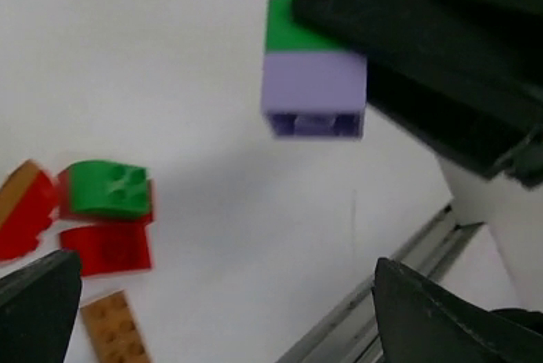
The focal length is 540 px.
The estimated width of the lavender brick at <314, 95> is 3.0 centimeters.
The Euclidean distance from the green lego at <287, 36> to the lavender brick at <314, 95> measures 2.1 centimeters.
